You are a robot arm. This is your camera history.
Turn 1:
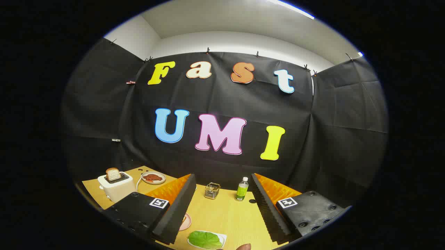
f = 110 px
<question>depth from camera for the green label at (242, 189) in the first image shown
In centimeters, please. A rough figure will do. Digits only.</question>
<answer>57</answer>
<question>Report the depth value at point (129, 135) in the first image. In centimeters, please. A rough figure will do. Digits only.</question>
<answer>87</answer>
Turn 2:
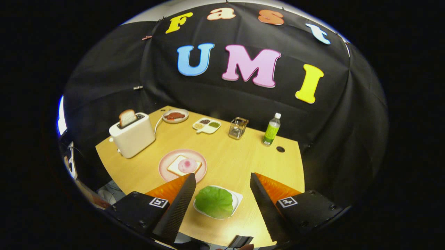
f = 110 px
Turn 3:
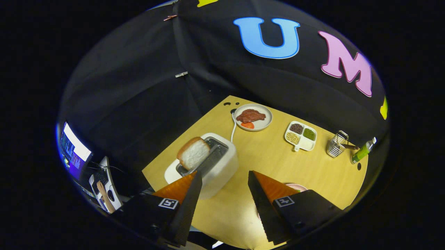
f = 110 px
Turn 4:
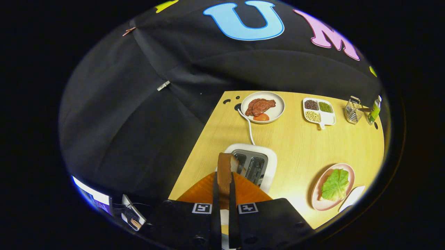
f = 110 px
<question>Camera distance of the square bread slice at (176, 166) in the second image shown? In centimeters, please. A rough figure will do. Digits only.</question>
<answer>40</answer>
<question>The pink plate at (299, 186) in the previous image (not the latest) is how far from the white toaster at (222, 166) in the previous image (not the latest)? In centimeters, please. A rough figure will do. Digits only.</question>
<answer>29</answer>
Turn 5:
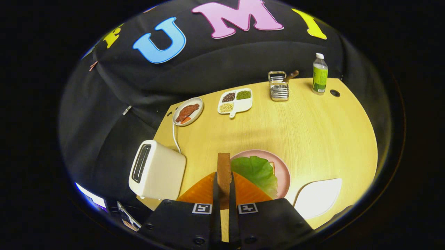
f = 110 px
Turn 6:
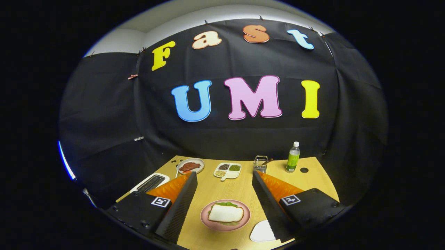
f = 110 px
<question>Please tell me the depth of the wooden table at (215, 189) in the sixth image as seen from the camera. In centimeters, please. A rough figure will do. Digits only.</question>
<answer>52</answer>
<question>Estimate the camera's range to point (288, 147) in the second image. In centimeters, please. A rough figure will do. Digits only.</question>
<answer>59</answer>
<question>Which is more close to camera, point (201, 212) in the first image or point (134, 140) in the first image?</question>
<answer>point (201, 212) in the first image</answer>
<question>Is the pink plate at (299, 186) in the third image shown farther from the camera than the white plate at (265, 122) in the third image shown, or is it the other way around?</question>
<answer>white plate</answer>
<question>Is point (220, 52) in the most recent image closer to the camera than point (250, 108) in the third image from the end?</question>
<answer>No</answer>
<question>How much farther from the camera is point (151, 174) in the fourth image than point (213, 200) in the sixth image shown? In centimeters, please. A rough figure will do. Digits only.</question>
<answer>15</answer>
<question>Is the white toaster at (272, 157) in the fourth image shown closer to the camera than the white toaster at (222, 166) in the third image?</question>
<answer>Yes</answer>
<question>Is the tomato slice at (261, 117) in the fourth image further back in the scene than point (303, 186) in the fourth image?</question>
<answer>Yes</answer>
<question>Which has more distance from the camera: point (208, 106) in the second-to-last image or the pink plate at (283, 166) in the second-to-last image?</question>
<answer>point (208, 106) in the second-to-last image</answer>
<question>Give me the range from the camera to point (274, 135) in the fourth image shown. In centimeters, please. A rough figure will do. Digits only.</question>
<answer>42</answer>
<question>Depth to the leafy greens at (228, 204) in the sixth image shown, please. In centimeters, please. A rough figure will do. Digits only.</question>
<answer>38</answer>
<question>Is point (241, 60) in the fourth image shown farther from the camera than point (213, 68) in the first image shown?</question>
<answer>No</answer>
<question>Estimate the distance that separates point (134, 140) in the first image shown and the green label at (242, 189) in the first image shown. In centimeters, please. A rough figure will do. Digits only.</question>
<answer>112</answer>
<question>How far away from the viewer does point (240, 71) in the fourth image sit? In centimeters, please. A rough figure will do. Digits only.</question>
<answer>55</answer>
